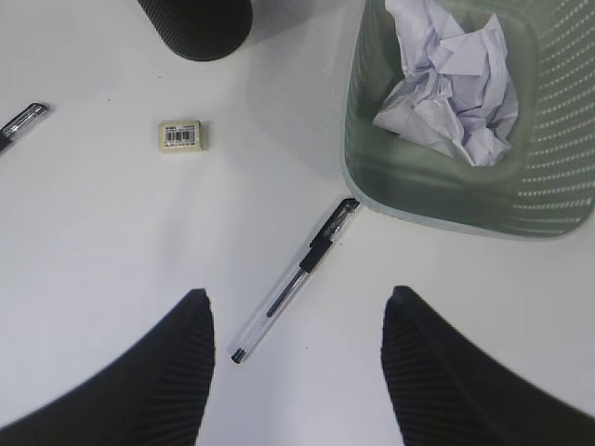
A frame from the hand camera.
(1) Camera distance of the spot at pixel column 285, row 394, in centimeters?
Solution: ~34.1 centimeters.
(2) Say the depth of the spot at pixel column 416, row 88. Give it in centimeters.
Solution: ~31.0 centimeters.
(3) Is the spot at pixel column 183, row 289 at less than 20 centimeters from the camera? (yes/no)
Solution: No.
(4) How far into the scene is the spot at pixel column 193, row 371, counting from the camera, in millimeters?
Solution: ~99 millimeters.
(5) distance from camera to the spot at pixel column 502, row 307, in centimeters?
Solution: ~34.3 centimeters.
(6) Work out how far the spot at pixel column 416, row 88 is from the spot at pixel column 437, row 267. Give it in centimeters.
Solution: ~13.4 centimeters.
